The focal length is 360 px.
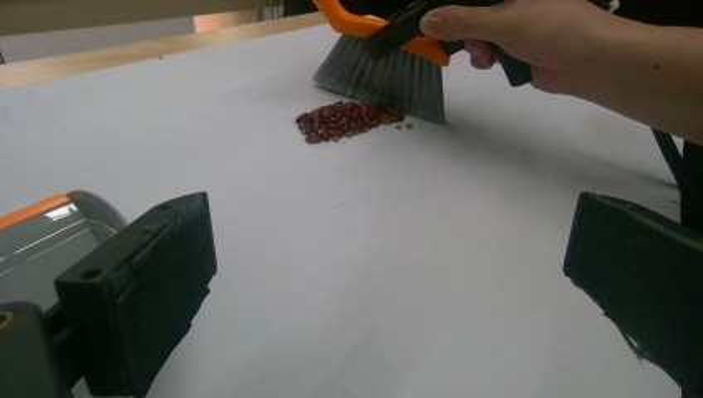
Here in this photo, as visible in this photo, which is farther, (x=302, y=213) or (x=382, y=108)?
(x=382, y=108)

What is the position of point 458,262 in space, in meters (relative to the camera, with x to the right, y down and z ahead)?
(0.068, 0.041, 0.230)

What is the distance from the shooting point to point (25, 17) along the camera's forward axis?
3.683ft

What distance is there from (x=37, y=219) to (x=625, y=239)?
0.258 meters

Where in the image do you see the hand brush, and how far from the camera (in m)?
(382, 70), 0.361 m

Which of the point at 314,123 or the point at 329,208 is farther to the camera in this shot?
the point at 314,123

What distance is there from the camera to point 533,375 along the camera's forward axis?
0.589 feet

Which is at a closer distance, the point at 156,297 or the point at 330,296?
the point at 156,297

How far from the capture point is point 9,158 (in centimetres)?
24.0

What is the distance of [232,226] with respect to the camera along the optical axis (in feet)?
0.737

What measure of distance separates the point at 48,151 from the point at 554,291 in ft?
1.159

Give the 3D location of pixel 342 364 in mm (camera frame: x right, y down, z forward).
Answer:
(-4, 78, 170)

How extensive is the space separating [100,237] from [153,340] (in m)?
0.167

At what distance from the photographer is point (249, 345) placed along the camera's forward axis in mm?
170

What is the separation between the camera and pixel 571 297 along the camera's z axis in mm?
221

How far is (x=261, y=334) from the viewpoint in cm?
17.5

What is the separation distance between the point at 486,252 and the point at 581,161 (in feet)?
0.634

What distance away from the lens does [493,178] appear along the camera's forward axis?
0.310 metres
